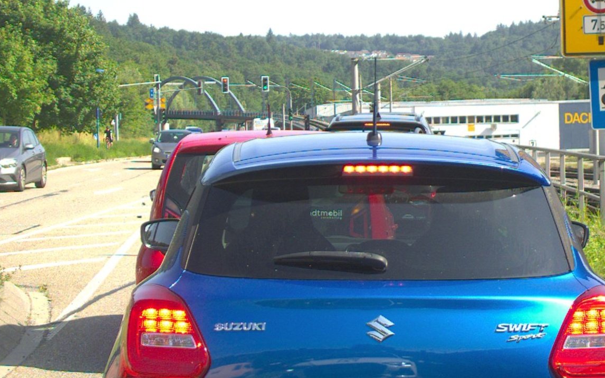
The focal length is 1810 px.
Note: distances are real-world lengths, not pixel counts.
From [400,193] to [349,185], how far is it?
0.23 meters

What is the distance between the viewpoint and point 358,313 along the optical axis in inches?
206

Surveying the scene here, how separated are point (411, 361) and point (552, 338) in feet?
1.41

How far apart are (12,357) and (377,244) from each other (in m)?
6.60

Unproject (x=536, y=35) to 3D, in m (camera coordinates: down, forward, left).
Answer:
(-1.62, 19.19, -2.49)

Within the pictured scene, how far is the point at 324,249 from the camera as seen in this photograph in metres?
6.56

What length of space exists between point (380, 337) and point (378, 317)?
0.21 feet

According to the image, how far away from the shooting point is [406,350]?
207 inches

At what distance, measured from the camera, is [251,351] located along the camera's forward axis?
5295 mm

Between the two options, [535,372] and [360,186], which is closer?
[535,372]

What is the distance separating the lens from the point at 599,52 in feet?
62.8

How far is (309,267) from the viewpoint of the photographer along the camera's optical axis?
17.6 feet

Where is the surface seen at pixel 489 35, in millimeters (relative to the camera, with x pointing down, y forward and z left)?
(-1629, 19285, -1997)

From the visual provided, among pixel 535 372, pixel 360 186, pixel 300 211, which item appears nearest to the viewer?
pixel 535 372

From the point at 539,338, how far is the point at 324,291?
65 centimetres

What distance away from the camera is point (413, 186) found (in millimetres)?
5569

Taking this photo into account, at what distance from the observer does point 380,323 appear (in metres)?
5.26

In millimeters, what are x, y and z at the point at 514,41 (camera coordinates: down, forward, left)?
(-1573, 19358, -2274)

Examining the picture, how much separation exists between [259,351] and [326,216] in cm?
95

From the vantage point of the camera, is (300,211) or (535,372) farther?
(300,211)

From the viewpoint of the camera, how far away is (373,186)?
5577mm

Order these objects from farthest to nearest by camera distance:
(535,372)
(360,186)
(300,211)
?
(300,211)
(360,186)
(535,372)
